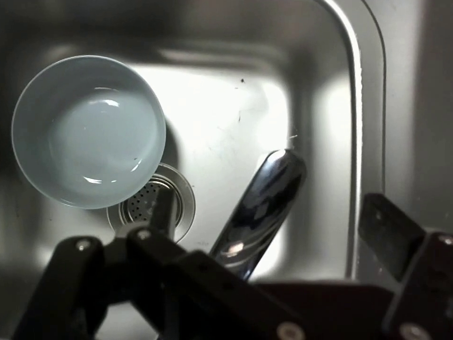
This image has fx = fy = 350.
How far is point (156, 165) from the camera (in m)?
0.42
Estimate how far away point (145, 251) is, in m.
0.11
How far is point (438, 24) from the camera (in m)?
0.45
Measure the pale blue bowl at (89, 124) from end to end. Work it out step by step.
Actual span ≈ 18.1 cm
Edges: (18, 101), (159, 161)
Span in pixels = sqrt((159 - 18)^2 + (161 - 101)^2) = 153 px
